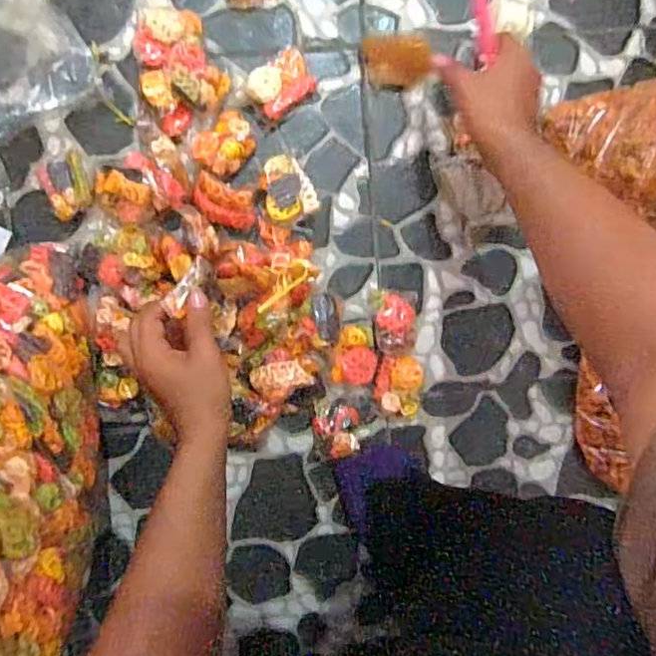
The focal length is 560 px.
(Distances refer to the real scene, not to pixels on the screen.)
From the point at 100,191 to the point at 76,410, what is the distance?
0.757 ft

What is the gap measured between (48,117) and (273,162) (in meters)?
0.25

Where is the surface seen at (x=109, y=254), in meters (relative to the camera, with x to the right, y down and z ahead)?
(-0.232, -0.078, 0.591)

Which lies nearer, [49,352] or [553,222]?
[553,222]

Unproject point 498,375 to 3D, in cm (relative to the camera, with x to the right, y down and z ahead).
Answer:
(20.8, 5.8, 68.5)

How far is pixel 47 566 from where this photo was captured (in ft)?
1.33

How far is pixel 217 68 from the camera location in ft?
1.98

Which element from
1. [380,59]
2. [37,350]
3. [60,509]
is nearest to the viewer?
[60,509]

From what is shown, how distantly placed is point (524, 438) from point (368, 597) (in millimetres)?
267

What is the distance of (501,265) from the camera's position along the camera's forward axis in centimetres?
66.4

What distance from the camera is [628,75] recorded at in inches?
26.50

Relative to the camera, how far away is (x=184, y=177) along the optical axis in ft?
1.94

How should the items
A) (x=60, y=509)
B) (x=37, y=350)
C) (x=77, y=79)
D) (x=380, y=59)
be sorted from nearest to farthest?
(x=60, y=509), (x=37, y=350), (x=77, y=79), (x=380, y=59)

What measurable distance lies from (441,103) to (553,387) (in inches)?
14.24

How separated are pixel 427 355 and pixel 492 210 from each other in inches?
7.07

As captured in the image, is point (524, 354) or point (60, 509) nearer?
point (60, 509)

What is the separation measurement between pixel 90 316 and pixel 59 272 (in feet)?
0.18

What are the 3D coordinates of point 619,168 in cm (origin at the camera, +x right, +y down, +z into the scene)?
(29.1, -15.9, 56.3)

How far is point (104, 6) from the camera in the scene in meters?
0.59

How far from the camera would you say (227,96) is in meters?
0.61

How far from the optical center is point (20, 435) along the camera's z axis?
0.43m

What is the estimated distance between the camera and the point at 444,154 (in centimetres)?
64.2

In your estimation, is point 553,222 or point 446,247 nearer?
point 553,222
